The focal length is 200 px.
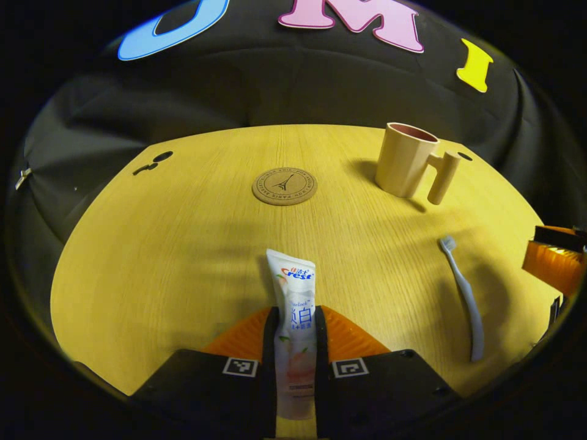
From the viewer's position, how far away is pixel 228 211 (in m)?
0.23

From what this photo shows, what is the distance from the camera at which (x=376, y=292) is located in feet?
0.50

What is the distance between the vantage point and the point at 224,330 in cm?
13.0

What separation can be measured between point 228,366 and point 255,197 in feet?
0.70

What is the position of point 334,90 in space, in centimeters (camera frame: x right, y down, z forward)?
(9.3, -34.9, 36.2)

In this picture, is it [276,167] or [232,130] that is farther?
[232,130]

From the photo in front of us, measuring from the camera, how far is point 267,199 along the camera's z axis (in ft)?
0.78

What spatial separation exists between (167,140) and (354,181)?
52.5cm

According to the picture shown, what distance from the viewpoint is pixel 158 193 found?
0.26 m

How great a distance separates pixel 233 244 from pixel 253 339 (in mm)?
122

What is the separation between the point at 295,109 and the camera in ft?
1.35

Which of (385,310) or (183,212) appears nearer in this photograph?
(385,310)

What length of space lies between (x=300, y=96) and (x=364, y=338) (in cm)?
50.4

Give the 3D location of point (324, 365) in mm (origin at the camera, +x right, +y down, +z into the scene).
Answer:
(13, 75, 64)

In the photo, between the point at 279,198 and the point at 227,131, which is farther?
the point at 227,131

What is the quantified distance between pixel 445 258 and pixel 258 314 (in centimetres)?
20.8

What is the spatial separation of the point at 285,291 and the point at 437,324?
0.15 metres

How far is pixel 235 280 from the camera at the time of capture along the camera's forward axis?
164 mm

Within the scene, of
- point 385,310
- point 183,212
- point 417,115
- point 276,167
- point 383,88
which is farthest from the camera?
point 417,115

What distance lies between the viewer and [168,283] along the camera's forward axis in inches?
6.21

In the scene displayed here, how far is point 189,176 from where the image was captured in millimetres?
290

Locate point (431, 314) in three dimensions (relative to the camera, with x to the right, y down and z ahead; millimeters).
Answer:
(129, 99, 128)

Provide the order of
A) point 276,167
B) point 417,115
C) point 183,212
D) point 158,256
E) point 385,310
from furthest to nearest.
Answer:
point 417,115
point 276,167
point 183,212
point 158,256
point 385,310
